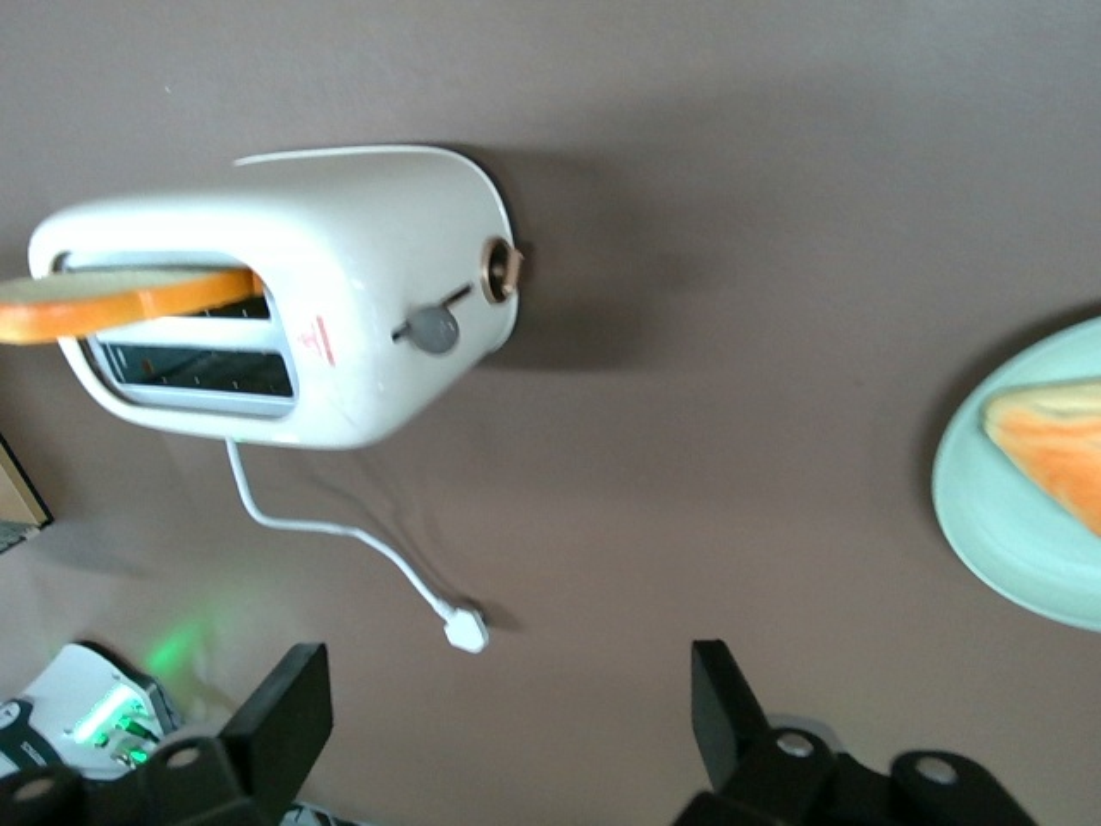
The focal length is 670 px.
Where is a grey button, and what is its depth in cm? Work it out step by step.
Pixel: (432, 326)
Opposite edges: (406, 330), (458, 330)
Size in the image = 458 - 406 = 52 px
True size ≈ 2.4 cm
Depth = focal length × true size / size in the image = 670 × 2.4 / 52 = 30.9 cm
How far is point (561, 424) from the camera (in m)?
0.474
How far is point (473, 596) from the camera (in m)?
0.592
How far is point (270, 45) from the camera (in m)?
0.417
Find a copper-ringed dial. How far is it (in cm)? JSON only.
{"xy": [503, 271], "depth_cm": 38.7}
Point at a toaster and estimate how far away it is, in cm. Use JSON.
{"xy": [293, 293], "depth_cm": 28.9}
